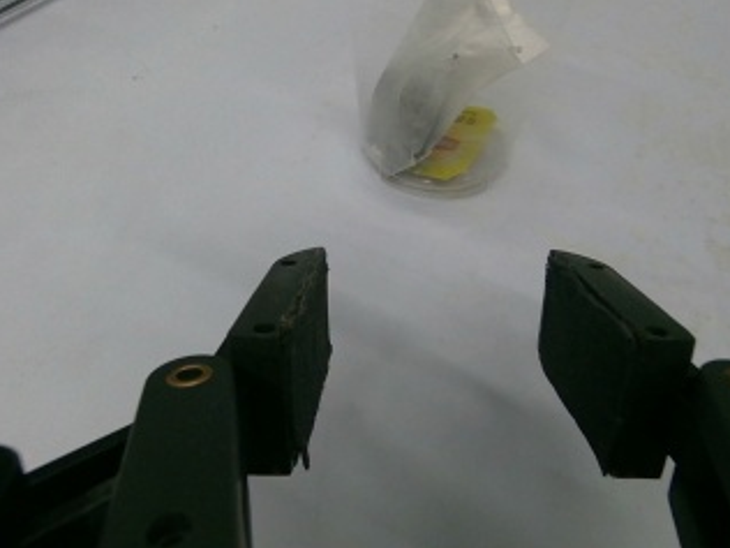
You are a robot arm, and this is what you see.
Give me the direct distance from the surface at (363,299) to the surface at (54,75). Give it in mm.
approximately 152 mm
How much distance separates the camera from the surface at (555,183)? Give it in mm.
approximately 159 mm
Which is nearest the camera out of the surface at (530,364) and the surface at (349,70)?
the surface at (530,364)
